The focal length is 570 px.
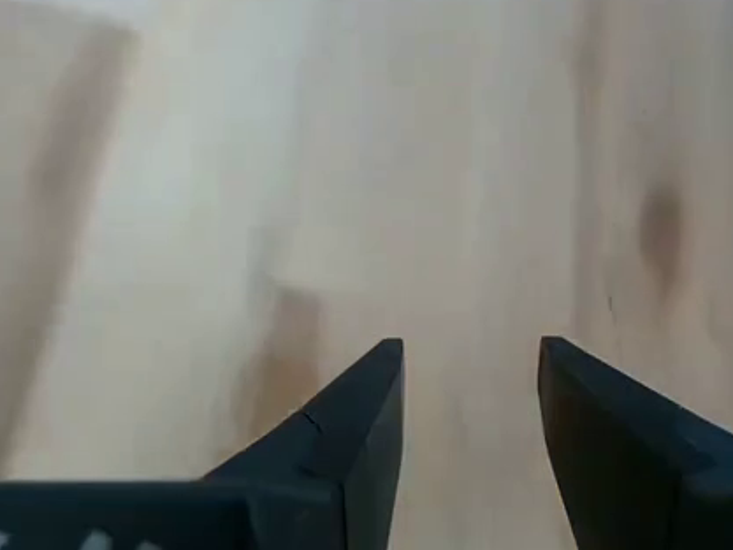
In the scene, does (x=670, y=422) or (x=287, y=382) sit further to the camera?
(x=287, y=382)

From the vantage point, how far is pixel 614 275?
0.495ft

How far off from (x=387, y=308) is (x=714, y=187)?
11.2 cm

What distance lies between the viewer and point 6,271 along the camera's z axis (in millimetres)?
118

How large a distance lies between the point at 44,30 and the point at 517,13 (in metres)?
0.120

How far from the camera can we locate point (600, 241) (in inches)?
5.99

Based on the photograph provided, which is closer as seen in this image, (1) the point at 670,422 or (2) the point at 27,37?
(1) the point at 670,422

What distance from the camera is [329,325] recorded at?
0.130 m

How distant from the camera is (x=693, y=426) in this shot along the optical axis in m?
0.067

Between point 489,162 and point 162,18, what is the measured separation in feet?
0.283

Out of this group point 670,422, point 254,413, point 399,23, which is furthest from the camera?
point 399,23

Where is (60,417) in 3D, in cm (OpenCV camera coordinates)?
(-5.8, 2.7, 11.5)

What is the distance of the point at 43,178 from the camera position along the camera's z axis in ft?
0.405

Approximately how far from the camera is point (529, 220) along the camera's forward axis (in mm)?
148

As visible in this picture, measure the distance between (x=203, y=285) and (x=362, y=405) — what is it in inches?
2.44

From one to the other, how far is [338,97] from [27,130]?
2.64 inches

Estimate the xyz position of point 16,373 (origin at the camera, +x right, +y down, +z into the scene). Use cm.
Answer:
(-6.6, 1.9, 11.5)

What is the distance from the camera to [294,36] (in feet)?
0.473

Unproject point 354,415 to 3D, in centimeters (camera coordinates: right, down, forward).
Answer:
(-0.1, 1.8, 7.4)

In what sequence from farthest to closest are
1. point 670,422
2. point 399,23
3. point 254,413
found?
point 399,23 > point 254,413 > point 670,422

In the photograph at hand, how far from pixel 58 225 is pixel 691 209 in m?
0.165

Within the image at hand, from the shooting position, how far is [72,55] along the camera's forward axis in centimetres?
13.0
